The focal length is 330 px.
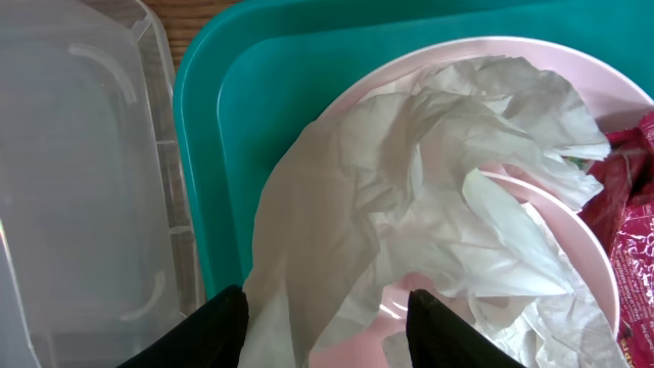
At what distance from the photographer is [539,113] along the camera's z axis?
0.113m

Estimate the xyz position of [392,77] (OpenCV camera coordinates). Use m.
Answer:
(0.026, -0.043, 0.131)

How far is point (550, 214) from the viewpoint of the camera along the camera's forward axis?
116 millimetres

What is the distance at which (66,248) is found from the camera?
0.608 ft

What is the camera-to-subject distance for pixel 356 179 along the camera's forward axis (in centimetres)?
10.4

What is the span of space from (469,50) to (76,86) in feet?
0.620

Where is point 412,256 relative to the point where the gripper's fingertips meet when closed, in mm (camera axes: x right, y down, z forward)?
(27, -12, 5)

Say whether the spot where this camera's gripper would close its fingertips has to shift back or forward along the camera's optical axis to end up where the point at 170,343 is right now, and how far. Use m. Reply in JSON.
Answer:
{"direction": "back", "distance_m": 0.034}

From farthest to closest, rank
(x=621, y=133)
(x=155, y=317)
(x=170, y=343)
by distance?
1. (x=155, y=317)
2. (x=621, y=133)
3. (x=170, y=343)

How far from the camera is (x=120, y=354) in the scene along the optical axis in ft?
0.639

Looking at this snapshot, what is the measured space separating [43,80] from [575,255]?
0.254 meters

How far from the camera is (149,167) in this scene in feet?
0.570

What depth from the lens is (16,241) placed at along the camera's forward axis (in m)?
0.187

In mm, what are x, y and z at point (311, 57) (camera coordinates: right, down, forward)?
(-8, -61, 159)

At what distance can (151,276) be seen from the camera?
0.605ft

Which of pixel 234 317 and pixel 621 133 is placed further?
pixel 621 133

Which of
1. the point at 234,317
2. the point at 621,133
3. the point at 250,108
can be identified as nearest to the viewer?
the point at 234,317

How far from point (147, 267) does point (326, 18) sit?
0.161 m

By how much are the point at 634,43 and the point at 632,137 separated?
0.169 ft

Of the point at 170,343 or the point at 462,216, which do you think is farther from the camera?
the point at 462,216

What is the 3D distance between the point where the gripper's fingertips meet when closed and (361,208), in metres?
0.029

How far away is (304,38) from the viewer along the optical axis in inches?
6.19

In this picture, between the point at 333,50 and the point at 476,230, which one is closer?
the point at 476,230

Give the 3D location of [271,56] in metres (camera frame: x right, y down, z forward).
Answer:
(-0.027, -0.062, 0.160)

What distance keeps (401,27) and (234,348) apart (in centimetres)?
14.6

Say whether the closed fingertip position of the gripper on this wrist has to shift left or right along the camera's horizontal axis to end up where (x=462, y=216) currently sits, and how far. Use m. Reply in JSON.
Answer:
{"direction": "right", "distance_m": 0.042}

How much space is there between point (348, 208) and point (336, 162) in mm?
16
